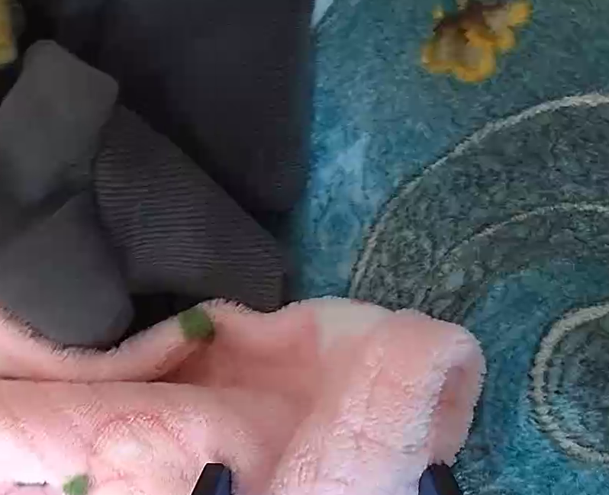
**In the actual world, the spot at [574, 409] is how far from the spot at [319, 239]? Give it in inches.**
3.4 in

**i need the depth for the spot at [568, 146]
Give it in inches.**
3.5 in

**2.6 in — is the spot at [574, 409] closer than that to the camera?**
no

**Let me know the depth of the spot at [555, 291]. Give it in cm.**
9.0 cm

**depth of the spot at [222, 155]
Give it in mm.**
127 mm

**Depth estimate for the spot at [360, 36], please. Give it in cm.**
13.2 cm

